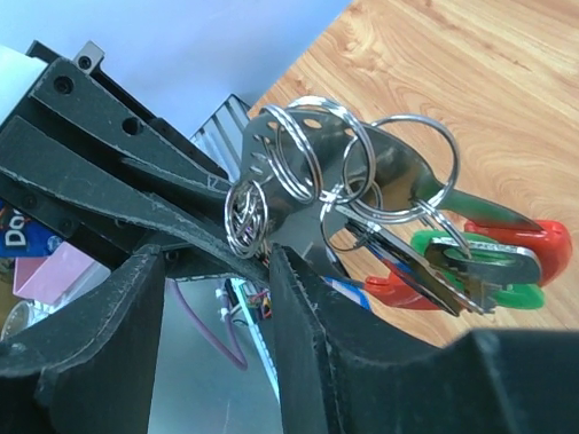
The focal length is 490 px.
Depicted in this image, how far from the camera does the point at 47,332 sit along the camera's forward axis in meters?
0.077

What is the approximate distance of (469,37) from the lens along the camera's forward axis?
533mm

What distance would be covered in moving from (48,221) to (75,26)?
499 mm

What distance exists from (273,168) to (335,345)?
0.179 feet

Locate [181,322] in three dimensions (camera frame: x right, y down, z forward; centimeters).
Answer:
(-14.3, 13.9, 64.1)

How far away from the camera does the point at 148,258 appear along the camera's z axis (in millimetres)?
125

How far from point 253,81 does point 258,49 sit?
0.053m

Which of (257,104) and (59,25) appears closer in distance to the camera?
(59,25)

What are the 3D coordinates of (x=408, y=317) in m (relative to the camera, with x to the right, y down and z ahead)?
(0.104, 0.089, 0.462)

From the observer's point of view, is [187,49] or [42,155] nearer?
[42,155]

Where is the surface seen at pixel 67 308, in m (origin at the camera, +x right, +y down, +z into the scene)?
(-0.043, 0.018, 0.090)

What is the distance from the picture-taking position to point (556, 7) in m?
0.488

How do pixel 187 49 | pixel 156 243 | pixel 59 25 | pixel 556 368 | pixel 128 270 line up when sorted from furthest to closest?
pixel 187 49 > pixel 59 25 > pixel 156 243 > pixel 128 270 > pixel 556 368

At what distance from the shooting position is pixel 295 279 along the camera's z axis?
0.110 m

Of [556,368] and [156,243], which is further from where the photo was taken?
[156,243]

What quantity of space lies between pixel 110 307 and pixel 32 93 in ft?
0.415

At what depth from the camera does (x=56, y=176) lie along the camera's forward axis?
0.180 meters

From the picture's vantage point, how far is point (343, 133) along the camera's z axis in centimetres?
10.0

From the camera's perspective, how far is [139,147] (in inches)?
7.34

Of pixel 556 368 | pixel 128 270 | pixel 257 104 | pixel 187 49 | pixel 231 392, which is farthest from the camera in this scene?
pixel 257 104

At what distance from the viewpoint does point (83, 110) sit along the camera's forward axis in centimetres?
18.5

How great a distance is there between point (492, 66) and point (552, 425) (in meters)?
0.529

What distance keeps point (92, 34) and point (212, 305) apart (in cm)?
38.7
